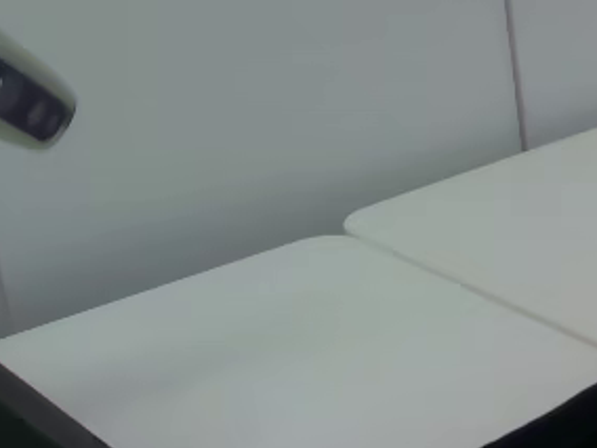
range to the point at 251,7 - 81.3 cm.
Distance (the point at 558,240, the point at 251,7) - 23.8 cm.
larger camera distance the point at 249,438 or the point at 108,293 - The point at 108,293.
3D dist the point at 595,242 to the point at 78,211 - 31.1 cm.
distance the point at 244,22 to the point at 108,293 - 19.7 cm.
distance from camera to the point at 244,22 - 81.5 cm.
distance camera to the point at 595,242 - 74.3 cm.
